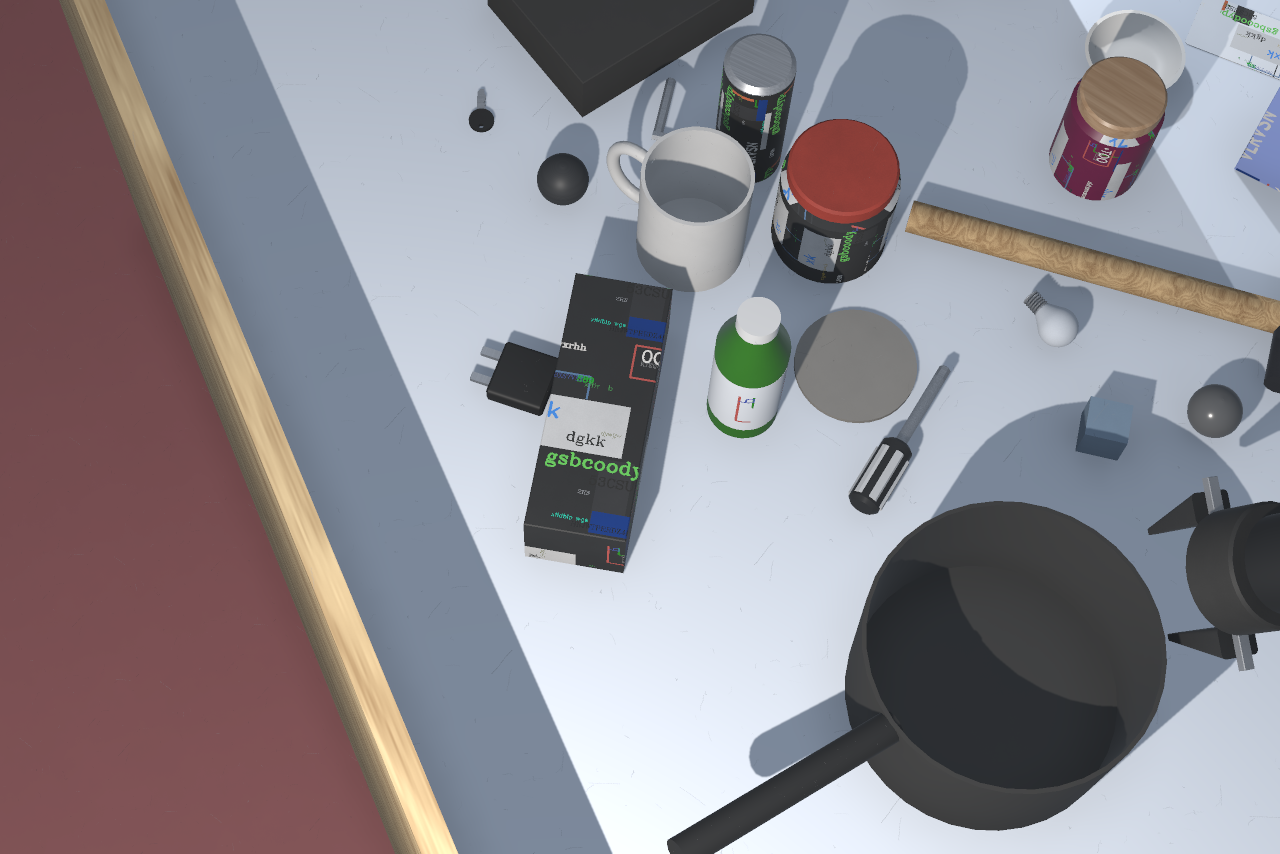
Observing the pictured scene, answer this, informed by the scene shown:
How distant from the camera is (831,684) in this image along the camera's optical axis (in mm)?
1496

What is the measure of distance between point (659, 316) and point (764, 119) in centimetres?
16.8

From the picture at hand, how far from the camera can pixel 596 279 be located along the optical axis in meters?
1.545

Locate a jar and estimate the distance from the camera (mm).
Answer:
(835, 201), 1530 mm

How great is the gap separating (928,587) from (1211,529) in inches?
9.39

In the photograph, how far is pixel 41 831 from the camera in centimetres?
224.1

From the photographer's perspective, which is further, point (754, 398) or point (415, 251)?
point (415, 251)

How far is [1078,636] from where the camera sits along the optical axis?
1512 mm

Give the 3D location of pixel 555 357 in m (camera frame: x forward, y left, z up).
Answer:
(1.574, 0.062, 0.051)

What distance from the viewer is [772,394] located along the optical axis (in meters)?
1.510

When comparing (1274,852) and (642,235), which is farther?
(642,235)

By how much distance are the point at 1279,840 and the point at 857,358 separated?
0.453 meters

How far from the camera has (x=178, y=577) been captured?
2359 mm

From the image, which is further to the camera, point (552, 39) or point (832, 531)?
point (552, 39)

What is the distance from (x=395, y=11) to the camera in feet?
5.606

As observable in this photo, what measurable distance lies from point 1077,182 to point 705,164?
290mm

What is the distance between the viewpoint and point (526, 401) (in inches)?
61.36

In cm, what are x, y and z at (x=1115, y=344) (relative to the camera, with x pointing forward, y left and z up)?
(161.0, -35.9, 6.2)
